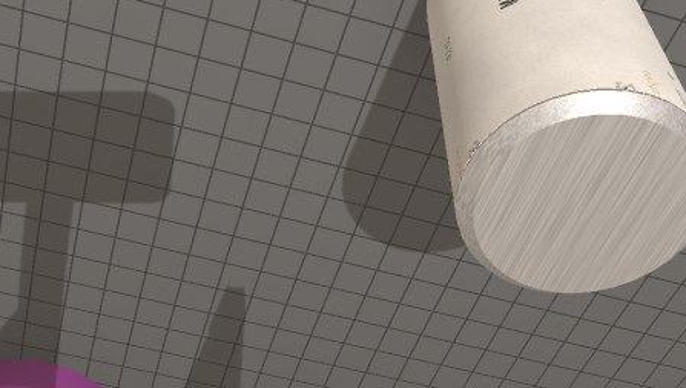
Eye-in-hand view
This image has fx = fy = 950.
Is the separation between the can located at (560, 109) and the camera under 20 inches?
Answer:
Yep.
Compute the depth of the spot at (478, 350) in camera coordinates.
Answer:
17.8 inches.
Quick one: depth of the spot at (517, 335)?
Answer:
17.5 inches.
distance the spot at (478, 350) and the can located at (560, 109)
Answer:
9.6 inches.
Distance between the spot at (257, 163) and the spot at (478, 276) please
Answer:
4.5 inches.
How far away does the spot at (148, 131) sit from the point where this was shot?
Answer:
14.8 inches.
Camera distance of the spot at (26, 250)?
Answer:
16.3 inches.
